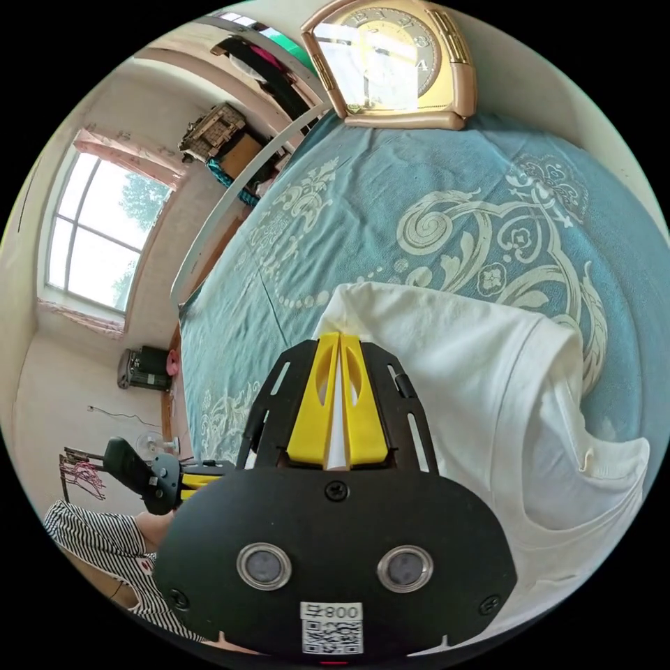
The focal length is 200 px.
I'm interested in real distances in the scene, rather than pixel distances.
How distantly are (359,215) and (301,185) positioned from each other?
26.4 cm

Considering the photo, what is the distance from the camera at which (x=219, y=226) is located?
7.218 feet

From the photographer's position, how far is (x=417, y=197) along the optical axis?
0.20m

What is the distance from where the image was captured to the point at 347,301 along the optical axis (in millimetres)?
204

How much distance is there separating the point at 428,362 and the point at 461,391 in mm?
35

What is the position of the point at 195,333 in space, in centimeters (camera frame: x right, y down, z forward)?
(-45.2, -2.3, 53.4)

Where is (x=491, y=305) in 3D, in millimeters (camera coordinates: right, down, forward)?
(128, -29, 128)

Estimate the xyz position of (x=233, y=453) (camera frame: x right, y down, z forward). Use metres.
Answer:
(-0.181, 0.202, 0.285)

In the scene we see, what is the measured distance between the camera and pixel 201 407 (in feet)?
1.33

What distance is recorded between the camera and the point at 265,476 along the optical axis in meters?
0.05

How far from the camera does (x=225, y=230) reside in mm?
2301

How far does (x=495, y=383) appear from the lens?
0.359 ft

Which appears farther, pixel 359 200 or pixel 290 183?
pixel 290 183

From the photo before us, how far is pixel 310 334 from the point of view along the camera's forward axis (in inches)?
9.40

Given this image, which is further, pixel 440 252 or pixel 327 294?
pixel 327 294

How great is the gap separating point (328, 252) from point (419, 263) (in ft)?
0.44

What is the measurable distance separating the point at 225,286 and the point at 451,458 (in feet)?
1.88

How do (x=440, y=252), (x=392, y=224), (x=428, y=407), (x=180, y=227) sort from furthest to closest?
(x=180, y=227), (x=392, y=224), (x=440, y=252), (x=428, y=407)

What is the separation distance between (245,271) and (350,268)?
0.995 feet

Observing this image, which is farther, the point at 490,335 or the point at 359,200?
the point at 359,200

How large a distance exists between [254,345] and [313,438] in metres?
0.28

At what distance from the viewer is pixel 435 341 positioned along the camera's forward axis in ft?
0.48

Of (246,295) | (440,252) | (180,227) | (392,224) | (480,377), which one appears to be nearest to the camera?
(480,377)
